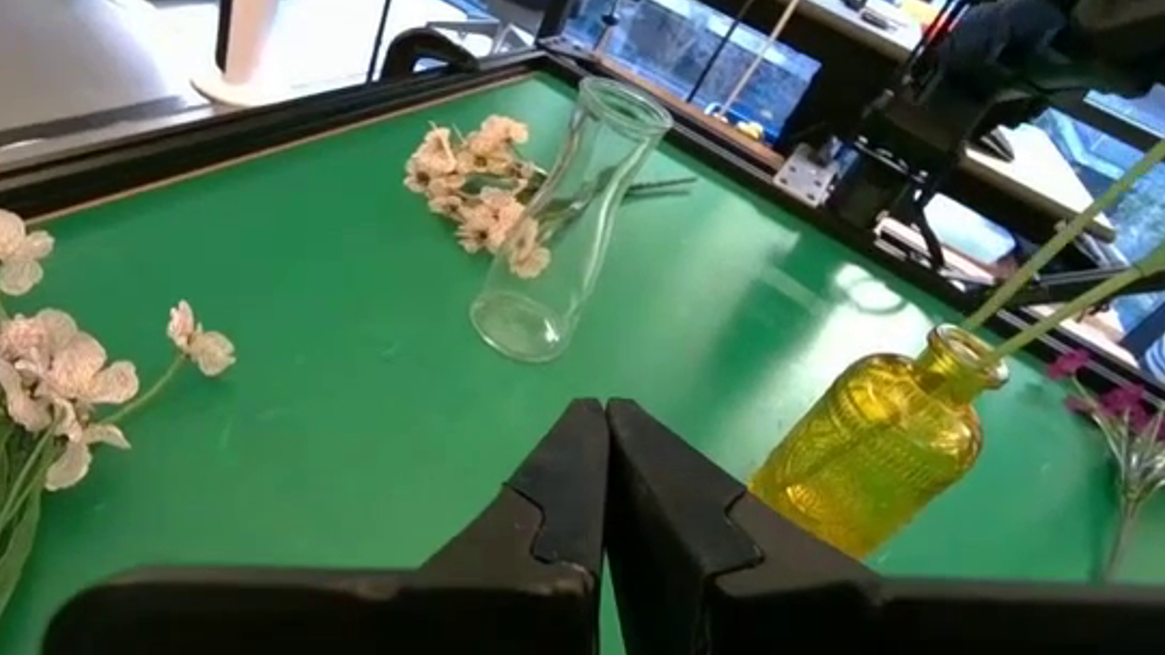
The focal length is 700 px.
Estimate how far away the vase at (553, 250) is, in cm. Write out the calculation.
True size ≈ 14.7 cm
Edges: (505, 354), (630, 89)
Size in pixels = √((630 - 505)² + (354 - 89)²) = 293 px
Depth = focal length × true size / size in pixels = 700 × 14.7 / 293 = 35.1 cm
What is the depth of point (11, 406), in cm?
22.3
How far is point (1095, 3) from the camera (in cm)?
27.1
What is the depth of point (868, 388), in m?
0.30
